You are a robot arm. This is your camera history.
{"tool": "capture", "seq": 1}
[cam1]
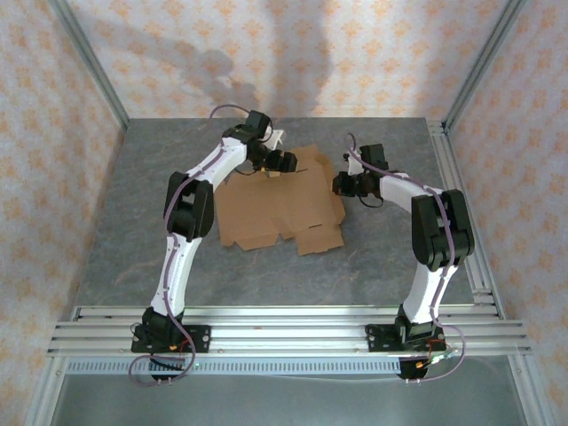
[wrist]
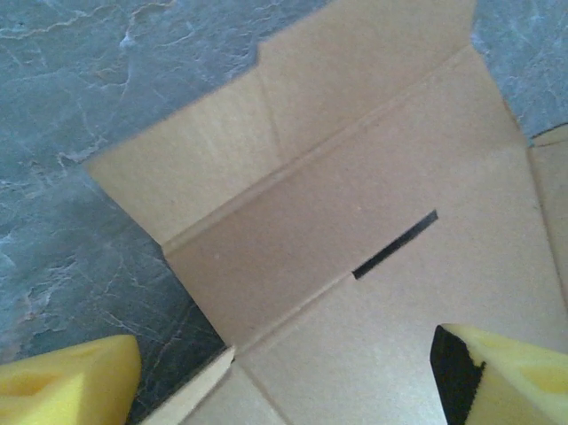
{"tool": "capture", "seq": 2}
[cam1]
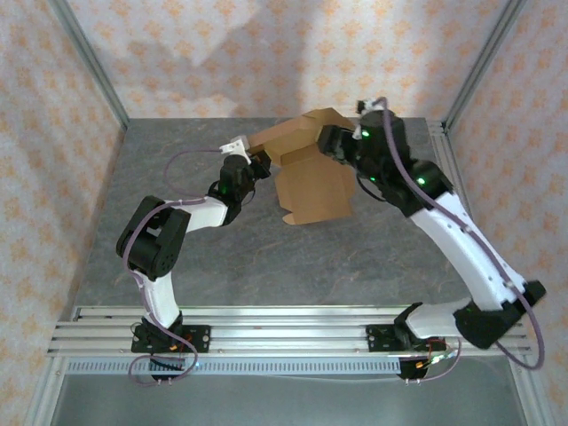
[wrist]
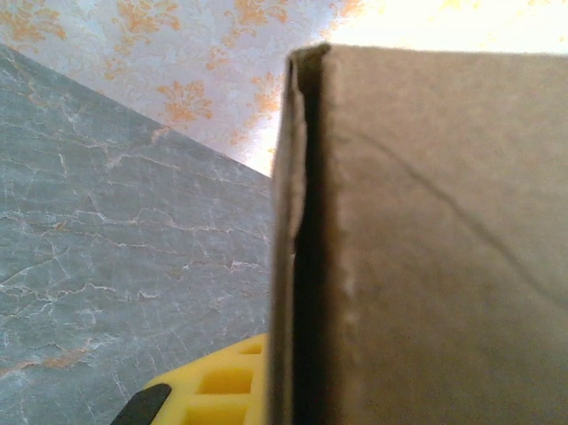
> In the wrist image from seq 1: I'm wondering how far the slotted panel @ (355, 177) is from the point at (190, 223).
62 mm
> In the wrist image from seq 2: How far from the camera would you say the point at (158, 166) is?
330 mm
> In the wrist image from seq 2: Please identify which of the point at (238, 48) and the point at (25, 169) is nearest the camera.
the point at (25, 169)
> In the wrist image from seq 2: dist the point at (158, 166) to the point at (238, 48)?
135 mm
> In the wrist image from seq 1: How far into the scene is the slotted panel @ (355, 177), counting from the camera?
130 mm
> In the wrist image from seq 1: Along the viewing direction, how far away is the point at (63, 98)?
115 mm
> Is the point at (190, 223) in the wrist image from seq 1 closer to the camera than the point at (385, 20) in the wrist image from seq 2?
yep
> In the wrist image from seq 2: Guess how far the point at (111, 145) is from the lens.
305 mm
